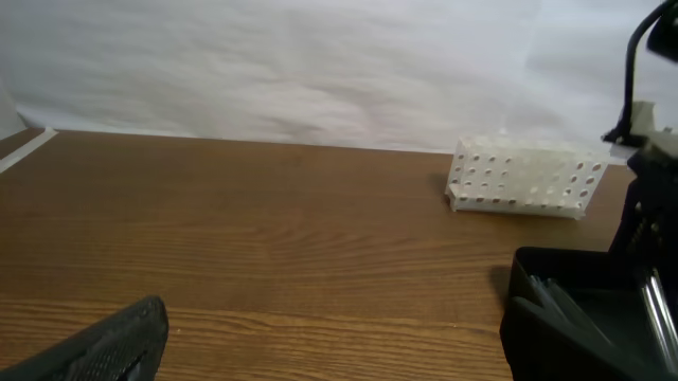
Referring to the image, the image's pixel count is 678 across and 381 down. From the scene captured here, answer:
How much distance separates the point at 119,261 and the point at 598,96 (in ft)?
2.424

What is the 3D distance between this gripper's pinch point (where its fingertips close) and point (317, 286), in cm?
24.7

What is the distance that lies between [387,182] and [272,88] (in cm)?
25.4

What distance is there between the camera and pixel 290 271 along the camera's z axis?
1.157ft

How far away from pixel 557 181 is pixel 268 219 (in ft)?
1.226

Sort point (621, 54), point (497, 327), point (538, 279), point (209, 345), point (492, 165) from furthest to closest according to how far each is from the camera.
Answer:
point (621, 54)
point (492, 165)
point (538, 279)
point (497, 327)
point (209, 345)

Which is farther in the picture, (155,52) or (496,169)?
(155,52)

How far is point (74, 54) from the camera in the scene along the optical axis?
1.882 ft

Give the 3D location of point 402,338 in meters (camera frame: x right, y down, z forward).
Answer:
(0.059, 0.125, 0.290)

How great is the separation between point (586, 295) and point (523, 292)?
78mm

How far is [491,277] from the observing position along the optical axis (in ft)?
1.179

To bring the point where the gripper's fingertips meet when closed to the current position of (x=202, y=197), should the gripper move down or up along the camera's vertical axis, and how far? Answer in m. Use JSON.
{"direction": "up", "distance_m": 0.028}

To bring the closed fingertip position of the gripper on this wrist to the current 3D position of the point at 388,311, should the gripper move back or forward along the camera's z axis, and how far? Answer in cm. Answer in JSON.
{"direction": "forward", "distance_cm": 21.7}

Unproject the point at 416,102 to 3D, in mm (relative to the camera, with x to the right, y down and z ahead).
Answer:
(144, -154, 588)

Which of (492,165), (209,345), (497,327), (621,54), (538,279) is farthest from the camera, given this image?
(621,54)

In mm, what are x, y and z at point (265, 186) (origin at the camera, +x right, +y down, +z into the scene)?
(-97, -7, 495)

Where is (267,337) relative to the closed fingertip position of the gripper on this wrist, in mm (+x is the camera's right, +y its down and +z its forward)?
(-55, 86, 189)

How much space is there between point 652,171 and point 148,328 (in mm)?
344

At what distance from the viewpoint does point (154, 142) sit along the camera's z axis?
0.610 meters

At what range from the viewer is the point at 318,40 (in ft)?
1.775

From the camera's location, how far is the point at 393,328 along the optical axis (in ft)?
0.980

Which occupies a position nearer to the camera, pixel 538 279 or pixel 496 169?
pixel 538 279

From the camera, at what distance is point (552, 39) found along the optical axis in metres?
0.532

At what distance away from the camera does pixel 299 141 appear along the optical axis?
2.079 feet

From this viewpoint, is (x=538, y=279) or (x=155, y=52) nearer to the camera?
(x=538, y=279)

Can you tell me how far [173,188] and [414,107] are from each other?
1.338 ft

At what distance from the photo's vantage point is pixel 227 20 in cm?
53.3
